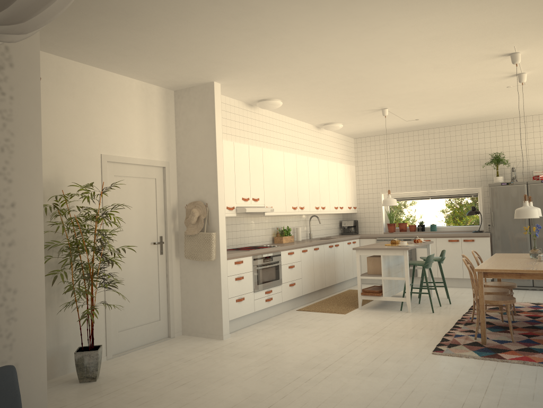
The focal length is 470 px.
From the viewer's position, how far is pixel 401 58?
4.81 m

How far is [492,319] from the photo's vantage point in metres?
5.65

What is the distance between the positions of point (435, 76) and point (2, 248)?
16.0 ft

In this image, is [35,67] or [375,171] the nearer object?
[35,67]

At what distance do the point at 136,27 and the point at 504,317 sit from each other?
5158 mm

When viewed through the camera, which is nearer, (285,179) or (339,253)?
(285,179)

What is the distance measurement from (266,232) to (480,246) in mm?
3670

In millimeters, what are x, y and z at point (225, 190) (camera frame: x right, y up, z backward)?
(-578, 125, -5853)

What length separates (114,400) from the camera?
356cm

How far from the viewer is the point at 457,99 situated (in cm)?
664

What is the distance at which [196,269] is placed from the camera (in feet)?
17.8

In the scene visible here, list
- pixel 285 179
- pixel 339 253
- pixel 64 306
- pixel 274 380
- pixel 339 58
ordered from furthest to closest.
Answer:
pixel 339 253, pixel 285 179, pixel 339 58, pixel 64 306, pixel 274 380

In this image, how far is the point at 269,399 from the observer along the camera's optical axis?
3.46 meters

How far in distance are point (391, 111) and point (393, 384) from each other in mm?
4683

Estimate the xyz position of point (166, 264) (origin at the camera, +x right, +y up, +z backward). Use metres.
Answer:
(-1.21, -0.73, -5.42)

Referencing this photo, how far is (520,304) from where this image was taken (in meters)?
6.45

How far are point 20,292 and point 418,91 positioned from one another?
17.5 feet

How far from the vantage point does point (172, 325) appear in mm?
5396

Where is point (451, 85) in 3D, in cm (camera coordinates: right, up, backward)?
(227, 144, -592)

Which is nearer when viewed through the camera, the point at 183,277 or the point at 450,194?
the point at 183,277

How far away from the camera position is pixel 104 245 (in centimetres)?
409

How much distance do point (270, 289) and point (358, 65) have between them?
9.96 feet

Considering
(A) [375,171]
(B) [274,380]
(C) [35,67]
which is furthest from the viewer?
(A) [375,171]
